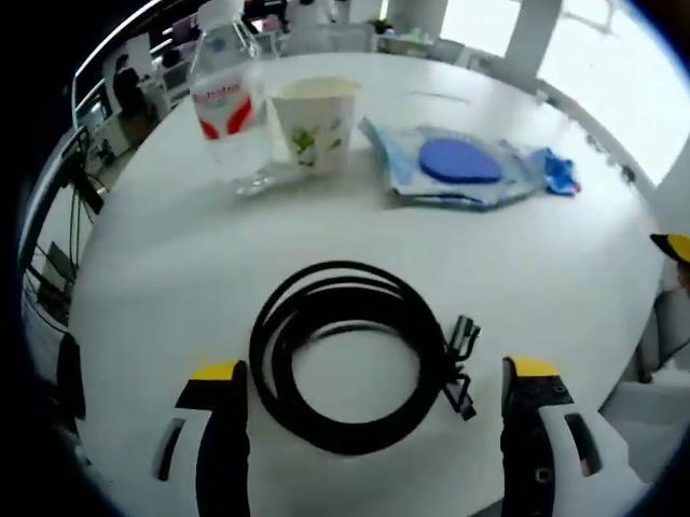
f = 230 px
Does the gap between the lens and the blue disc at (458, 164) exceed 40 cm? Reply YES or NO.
NO
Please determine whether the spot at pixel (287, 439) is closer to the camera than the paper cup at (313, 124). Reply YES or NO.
YES
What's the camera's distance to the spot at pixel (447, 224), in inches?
approx. 7.1 in
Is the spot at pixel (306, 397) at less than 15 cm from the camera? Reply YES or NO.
YES
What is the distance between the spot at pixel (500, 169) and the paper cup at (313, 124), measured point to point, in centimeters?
approx. 21.3 cm
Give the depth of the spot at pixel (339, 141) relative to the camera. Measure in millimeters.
approx. 166 mm
